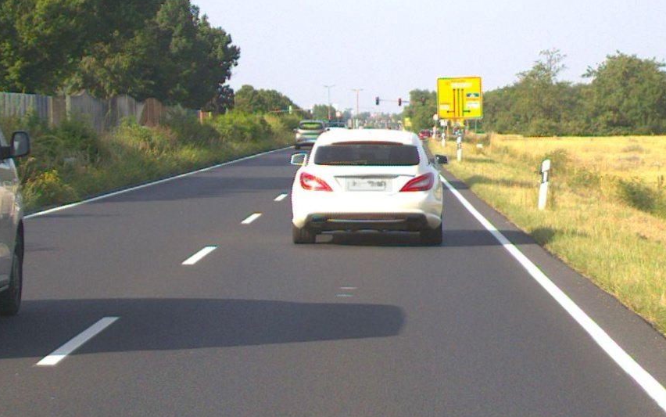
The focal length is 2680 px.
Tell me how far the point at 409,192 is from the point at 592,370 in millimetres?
14897

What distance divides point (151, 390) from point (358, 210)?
639 inches

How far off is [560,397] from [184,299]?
848 cm

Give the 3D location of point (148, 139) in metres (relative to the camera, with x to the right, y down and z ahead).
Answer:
(-4.85, -1.79, 70.76)

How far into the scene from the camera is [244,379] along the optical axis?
16.1 m

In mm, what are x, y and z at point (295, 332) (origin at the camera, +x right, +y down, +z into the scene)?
(-274, 893, 19516)

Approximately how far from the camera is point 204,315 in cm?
2123

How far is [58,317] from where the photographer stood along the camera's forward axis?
2110 centimetres

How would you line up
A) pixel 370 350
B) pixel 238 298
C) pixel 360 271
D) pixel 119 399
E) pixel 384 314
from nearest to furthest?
pixel 119 399
pixel 370 350
pixel 384 314
pixel 238 298
pixel 360 271

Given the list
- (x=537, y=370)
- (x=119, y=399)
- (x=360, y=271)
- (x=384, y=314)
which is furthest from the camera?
(x=360, y=271)

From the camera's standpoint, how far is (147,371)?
1654 cm

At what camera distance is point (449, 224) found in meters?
31.7

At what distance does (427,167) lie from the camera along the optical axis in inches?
1248

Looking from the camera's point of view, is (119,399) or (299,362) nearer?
(119,399)

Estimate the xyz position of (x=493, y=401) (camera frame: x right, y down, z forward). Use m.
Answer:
(0.88, 1.05, 14.68)

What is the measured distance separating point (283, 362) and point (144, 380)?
4.64ft

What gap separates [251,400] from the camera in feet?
48.8

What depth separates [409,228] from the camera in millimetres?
31723

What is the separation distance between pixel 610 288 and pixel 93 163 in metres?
33.1

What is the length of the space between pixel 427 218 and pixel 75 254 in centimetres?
428

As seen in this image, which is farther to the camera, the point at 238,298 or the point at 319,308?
the point at 238,298

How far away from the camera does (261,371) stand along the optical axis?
1661 cm

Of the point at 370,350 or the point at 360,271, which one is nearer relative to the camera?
the point at 370,350
